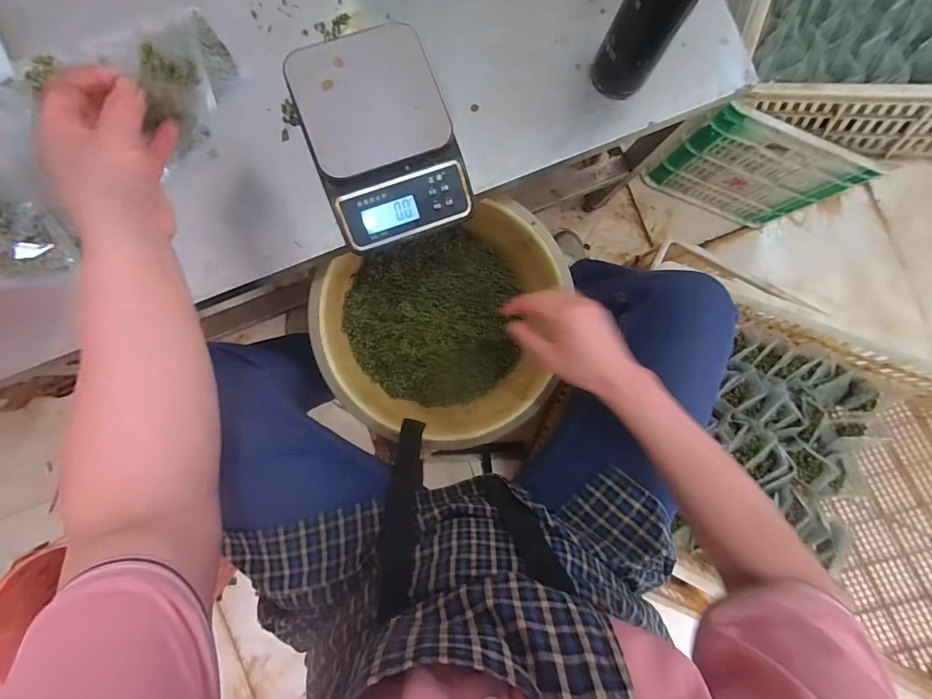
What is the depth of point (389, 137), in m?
0.406
